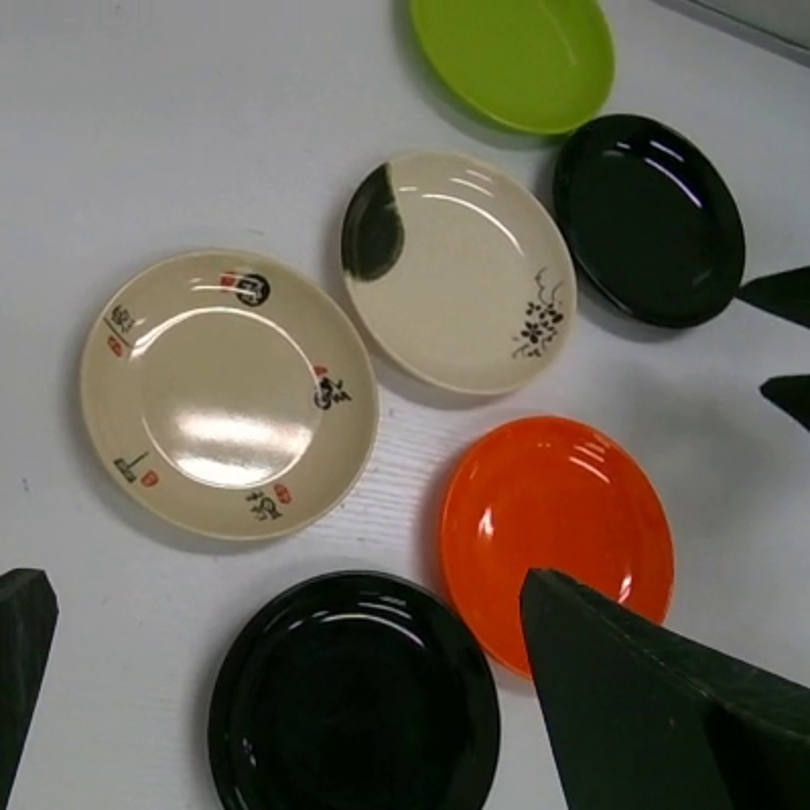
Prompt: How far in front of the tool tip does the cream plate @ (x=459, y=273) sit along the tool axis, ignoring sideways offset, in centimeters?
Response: 31.7

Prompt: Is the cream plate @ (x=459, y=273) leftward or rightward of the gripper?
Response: right

